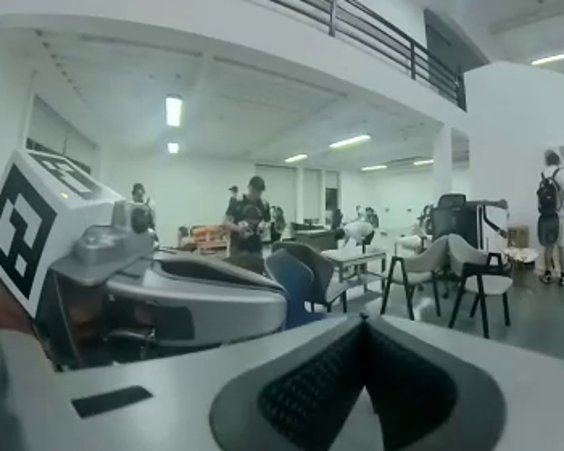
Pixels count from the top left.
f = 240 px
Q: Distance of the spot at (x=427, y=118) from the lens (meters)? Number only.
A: 3.02
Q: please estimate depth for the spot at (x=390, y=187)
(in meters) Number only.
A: 5.68
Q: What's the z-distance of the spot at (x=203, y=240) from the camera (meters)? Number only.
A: 6.45
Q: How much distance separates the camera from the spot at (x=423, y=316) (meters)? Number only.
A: 1.99
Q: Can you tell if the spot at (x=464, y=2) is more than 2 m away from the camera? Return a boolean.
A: True
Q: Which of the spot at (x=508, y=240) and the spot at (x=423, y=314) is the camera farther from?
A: spot at (x=508, y=240)
